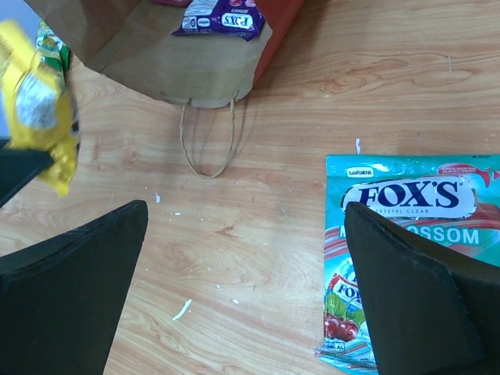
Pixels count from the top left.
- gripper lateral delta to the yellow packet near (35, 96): 5.1 in left
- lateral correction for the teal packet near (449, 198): Right
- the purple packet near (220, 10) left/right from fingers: 1.6 in left
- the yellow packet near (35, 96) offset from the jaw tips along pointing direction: 3.2 in
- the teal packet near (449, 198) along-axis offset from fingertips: 2.1 in
